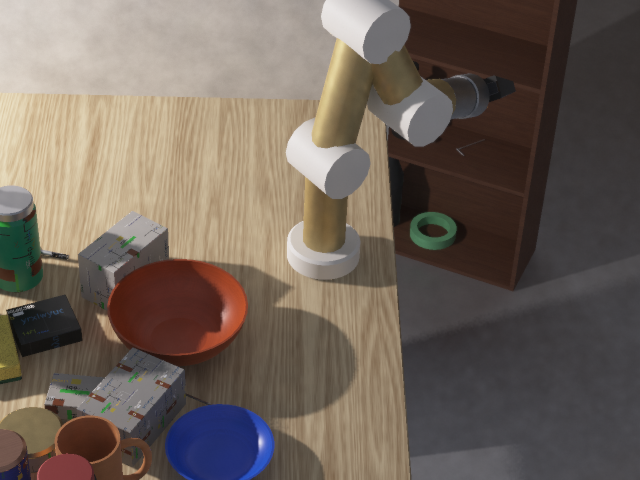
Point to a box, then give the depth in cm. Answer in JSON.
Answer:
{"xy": [138, 399], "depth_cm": 192.4}

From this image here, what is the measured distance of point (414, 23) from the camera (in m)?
3.314

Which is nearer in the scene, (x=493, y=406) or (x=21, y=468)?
(x=21, y=468)

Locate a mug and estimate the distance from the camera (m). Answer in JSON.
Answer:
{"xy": [98, 445], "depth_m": 1.871}

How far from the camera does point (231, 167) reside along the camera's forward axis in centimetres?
238.1

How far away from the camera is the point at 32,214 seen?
2.088 meters

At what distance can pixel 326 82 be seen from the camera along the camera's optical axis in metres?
2.049

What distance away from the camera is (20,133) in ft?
7.960

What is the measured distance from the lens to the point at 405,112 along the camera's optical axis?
6.691 feet

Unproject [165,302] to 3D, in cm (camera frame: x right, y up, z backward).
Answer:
(-21.1, -8.5, -213.0)

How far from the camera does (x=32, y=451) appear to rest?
1893 mm

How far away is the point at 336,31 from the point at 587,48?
2.375 m

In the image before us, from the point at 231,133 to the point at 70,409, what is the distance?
636mm

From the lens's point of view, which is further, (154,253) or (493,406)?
(493,406)

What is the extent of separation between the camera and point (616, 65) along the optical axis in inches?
165.28

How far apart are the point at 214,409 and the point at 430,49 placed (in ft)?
4.777

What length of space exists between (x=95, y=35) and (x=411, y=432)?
1.157 m

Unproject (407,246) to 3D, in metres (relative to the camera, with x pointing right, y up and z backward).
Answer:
(0.201, -0.015, -3.593)

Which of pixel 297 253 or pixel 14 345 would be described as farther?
pixel 297 253
